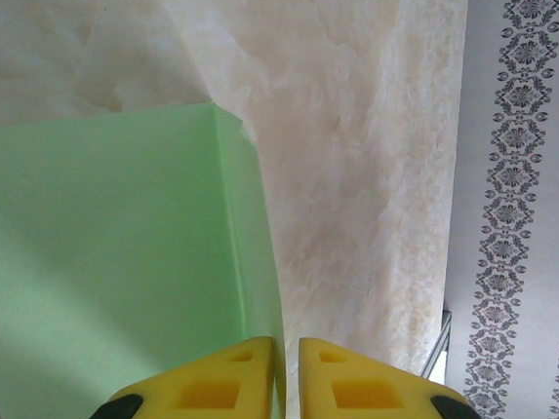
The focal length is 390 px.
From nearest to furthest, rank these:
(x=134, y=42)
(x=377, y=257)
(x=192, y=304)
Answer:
1. (x=134, y=42)
2. (x=192, y=304)
3. (x=377, y=257)

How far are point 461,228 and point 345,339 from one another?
43.2cm

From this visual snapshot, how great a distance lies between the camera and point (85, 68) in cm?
11.1

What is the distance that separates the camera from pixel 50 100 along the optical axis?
105mm

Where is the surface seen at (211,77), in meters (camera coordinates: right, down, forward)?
(-0.027, -0.052, 0.152)

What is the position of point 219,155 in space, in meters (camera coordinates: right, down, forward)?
(-0.024, -0.022, 0.155)

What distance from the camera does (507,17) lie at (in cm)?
54.4

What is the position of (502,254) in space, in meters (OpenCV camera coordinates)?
(0.362, 0.074, 0.613)

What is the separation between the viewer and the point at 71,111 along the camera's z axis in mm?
110

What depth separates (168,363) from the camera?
14.4cm

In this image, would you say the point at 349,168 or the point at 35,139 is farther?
the point at 349,168

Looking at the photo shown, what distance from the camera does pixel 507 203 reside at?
1.947 feet

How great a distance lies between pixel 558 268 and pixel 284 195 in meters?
0.570

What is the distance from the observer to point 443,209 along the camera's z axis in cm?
53.0

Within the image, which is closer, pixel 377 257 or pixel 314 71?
pixel 314 71

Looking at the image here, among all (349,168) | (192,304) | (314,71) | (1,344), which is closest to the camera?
(1,344)

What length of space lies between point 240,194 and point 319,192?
0.078 metres

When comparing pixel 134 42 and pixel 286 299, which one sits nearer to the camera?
pixel 134 42

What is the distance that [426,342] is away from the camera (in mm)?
547

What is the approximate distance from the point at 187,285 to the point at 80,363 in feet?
0.144

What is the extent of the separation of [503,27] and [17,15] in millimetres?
634

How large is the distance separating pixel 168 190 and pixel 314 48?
0.409 feet

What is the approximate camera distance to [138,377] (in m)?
0.135
